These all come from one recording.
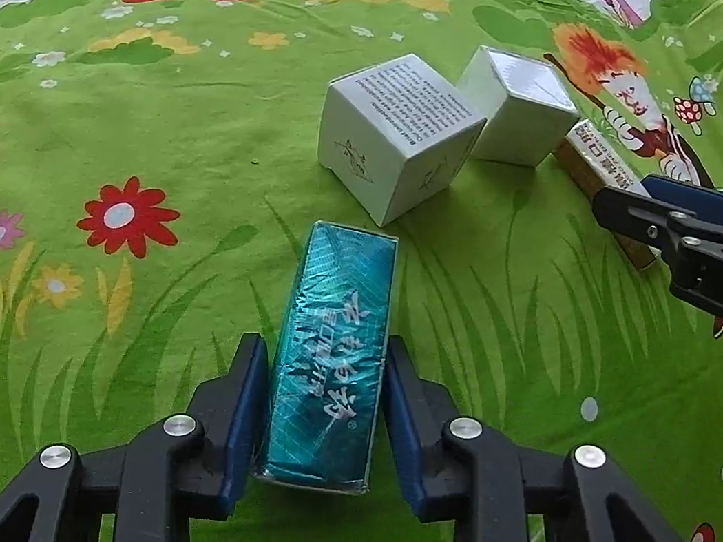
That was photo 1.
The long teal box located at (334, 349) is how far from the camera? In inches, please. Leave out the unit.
3.9
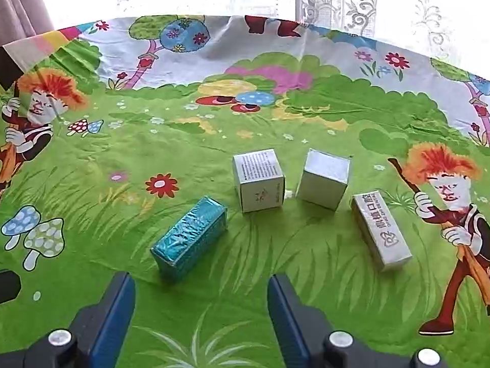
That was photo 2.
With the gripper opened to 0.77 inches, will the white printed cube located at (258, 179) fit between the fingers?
No.
